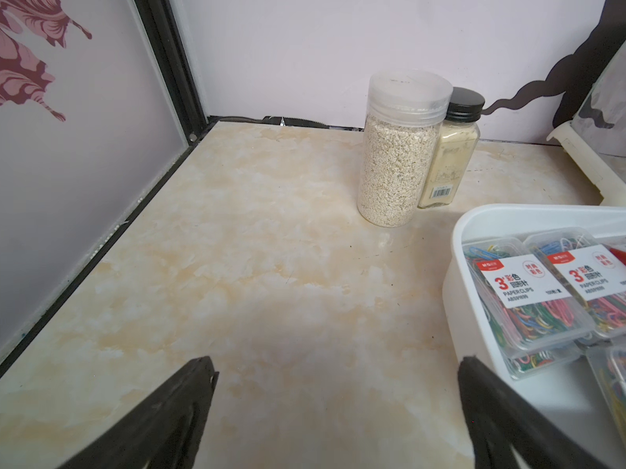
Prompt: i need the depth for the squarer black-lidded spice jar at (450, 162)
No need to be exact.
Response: About 9 in.

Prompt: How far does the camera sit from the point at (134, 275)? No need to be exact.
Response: I'd say 9 in.

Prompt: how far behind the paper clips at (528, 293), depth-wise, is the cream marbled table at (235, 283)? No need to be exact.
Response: Something like 3 in.

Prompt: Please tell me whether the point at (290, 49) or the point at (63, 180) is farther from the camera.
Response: the point at (290, 49)

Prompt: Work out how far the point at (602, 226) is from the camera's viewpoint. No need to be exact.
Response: That's 7 in.

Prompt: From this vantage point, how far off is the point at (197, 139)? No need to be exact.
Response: It's 16 in away.

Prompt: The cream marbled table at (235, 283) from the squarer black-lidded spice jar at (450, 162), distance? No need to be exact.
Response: About 9 in, straight-line.

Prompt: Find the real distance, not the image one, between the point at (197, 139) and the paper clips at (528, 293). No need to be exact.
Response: About 17 in, straight-line.

